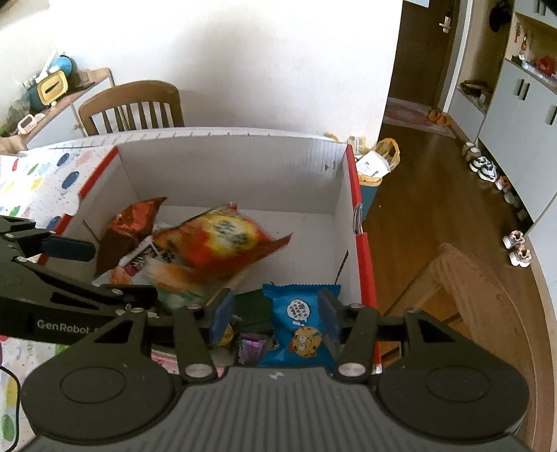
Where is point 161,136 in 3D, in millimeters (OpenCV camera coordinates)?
(-229, -193, 462)

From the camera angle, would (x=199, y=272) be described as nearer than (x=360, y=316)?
No

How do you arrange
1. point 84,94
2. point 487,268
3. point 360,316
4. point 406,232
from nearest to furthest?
point 360,316 → point 487,268 → point 84,94 → point 406,232

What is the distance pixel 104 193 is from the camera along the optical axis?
0.251 metres

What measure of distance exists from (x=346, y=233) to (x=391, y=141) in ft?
3.275

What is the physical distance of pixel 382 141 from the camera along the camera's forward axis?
1.055 metres

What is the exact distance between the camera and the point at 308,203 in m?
0.309

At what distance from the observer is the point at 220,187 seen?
306 mm

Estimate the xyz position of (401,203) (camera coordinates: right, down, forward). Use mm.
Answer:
(726, -163, 1375)

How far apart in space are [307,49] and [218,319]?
3.450 ft

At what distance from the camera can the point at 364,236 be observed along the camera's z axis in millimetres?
172

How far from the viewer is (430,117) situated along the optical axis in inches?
81.86

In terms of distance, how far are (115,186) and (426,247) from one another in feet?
4.405

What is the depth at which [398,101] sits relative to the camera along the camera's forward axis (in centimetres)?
224.6

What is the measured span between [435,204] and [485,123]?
1.054 meters

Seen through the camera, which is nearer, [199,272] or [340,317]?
[340,317]

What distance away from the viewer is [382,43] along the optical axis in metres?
0.746

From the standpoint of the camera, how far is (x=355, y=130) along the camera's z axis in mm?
1089

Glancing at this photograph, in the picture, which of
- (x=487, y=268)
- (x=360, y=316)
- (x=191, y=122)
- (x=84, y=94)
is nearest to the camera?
(x=360, y=316)

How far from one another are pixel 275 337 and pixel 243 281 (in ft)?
0.246

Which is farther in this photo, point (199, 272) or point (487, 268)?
point (487, 268)

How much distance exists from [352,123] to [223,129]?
2.640 ft

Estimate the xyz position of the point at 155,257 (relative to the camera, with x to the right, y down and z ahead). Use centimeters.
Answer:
(-11.6, 2.4, 23.1)
